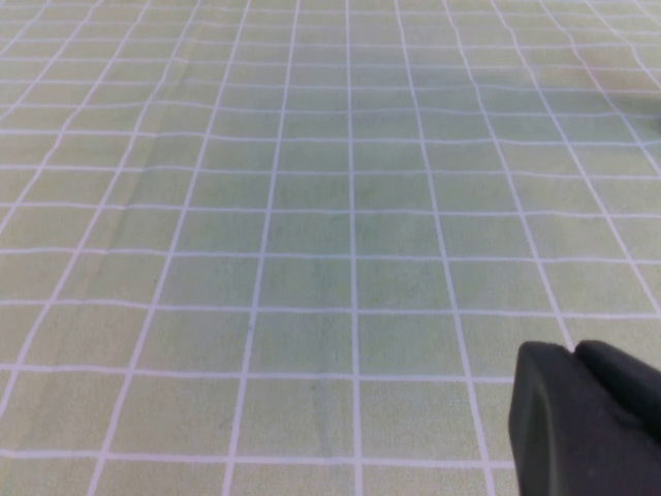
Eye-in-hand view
Prompt: Give me the depth of the spot at (272,434).
Response: 25.3cm

Prompt: Kindly provide the distance between the spot at (67,436) and the spot at (504,79).
Response: 37.5cm

Prompt: Which sits in front relative to the camera, the spot at (67,436) or the spot at (271,141)?
Response: the spot at (67,436)

Prompt: What's the camera's distance to the spot at (504,79)?
Response: 46.8cm

Prompt: Camera-to-spot at (133,78) range?
Response: 49.8cm

Prompt: What's the distance from my viewpoint to the spot at (555,398)?
Response: 9.2cm

